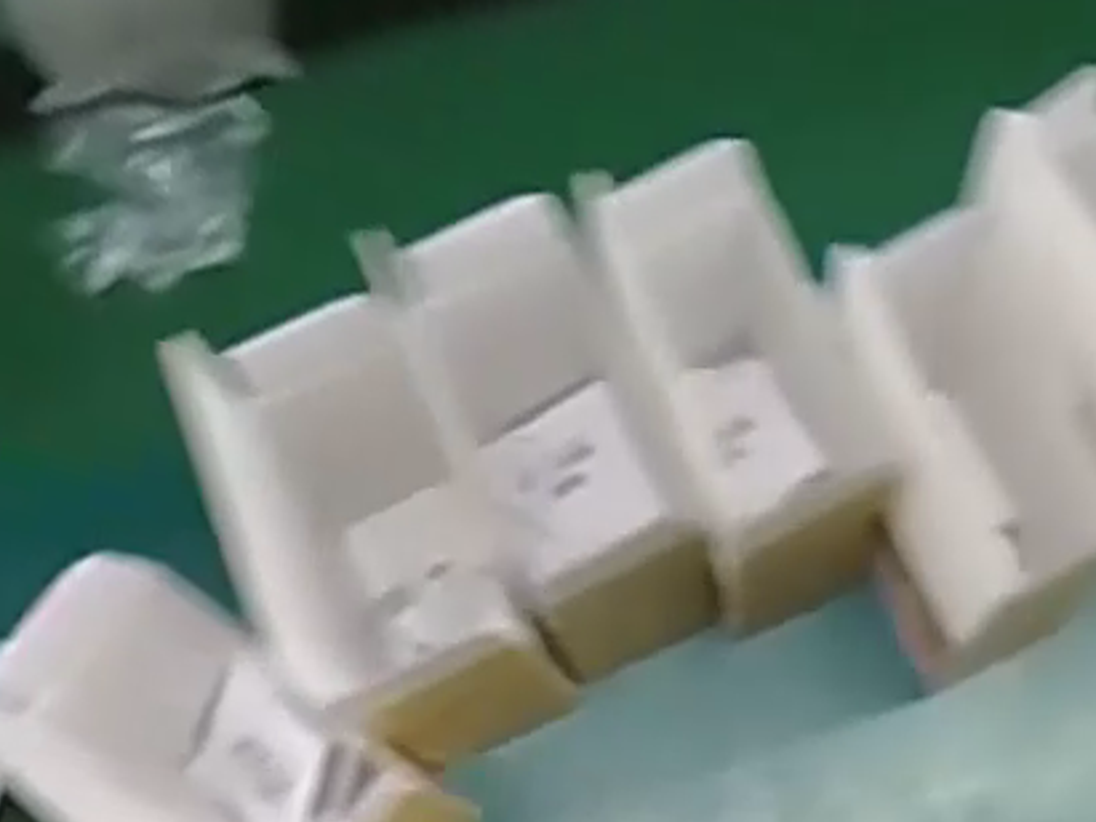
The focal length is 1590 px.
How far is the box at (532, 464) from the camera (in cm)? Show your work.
Edge pixels: (455, 223), (652, 653)
Actual span ≈ 18.0 cm
Apparent span = √((652 − 455)² + (653 − 223)²) = 473 px
Distance = focal length × actual span ÷ apparent span = 1590 × 18.0 ÷ 473 = 60.5 cm
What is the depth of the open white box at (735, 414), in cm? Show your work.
Edge pixels: (652, 167), (836, 595)
Actual span ≈ 17.8 cm
Apparent span = √((836 − 652)² + (595 − 167)²) = 466 px
Distance = focal length × actual span ÷ apparent span = 1590 × 17.8 ÷ 466 = 60.7 cm
